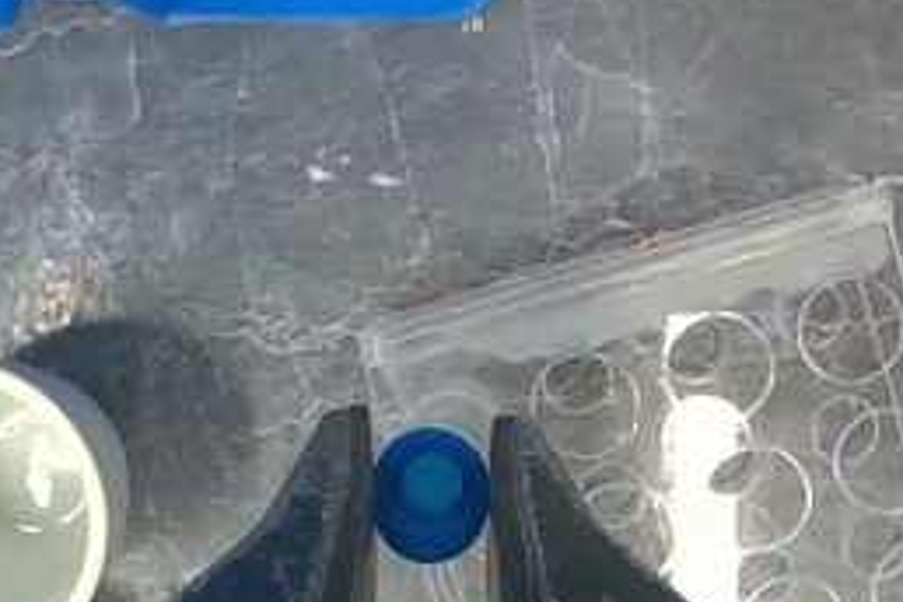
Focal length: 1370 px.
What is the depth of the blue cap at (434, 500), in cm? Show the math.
Physical span ≈ 1.4 cm
Endpoints: (434, 428), (434, 561)
Span in pixels = 561 - 428 = 133 px
Distance from the camera = focal length × physical span / span in pixels = 1370 × 1.4 / 133 = 14.4 cm
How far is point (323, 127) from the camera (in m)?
0.222
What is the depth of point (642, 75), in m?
0.220
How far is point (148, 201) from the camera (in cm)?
22.4
